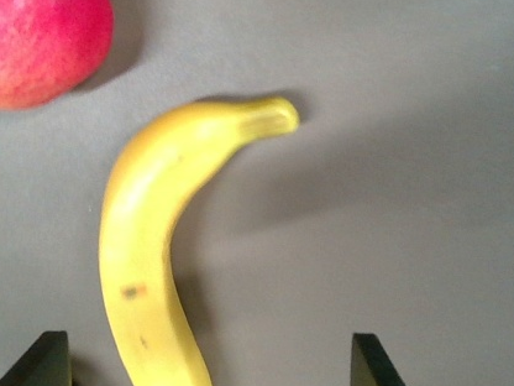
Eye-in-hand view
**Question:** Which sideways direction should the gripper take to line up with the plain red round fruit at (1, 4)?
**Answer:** left

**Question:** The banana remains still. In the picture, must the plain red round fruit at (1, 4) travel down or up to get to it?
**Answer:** down

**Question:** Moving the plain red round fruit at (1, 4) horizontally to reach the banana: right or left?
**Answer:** right

